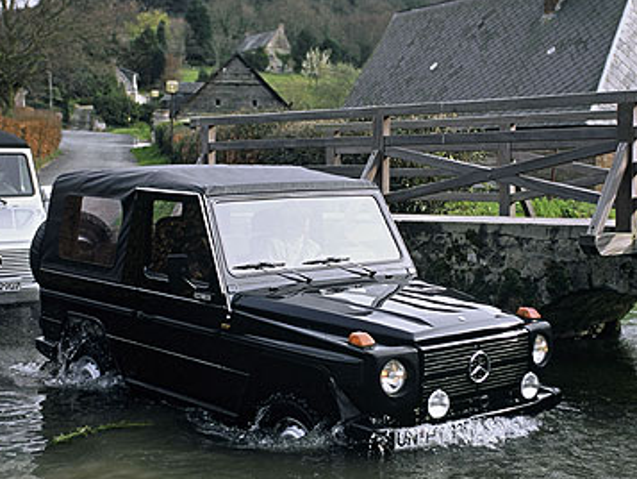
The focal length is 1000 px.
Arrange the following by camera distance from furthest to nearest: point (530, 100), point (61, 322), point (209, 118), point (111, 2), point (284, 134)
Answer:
point (111, 2) → point (284, 134) → point (209, 118) → point (530, 100) → point (61, 322)

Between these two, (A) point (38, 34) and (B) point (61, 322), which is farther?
(A) point (38, 34)

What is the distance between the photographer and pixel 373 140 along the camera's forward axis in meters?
12.4

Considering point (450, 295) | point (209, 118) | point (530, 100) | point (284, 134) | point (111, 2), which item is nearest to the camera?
point (450, 295)

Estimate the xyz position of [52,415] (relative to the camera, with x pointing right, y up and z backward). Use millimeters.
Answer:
(-2061, -1364, -7608)

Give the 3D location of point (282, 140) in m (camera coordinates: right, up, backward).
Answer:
(-0.50, 1.39, -13.98)

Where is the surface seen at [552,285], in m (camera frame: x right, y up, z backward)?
(2.35, -0.46, -10.25)

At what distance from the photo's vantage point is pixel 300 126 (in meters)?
20.5

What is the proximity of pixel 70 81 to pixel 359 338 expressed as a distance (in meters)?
40.5

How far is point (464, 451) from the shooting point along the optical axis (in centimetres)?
684

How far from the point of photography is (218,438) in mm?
6928

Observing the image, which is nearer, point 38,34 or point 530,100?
point 530,100

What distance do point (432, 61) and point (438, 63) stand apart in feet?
1.69

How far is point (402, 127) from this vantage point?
42.1 ft

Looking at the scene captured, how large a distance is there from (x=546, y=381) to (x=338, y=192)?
3311mm

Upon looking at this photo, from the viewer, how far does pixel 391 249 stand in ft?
24.8

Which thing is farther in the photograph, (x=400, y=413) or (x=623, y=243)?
(x=623, y=243)

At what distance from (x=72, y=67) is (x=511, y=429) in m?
38.0

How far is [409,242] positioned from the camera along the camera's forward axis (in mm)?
11621

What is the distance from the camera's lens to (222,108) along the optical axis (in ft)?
239

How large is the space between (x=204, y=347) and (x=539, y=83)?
30.2 m

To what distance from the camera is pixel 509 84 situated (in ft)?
120

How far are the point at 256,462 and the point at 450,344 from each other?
1.47 m
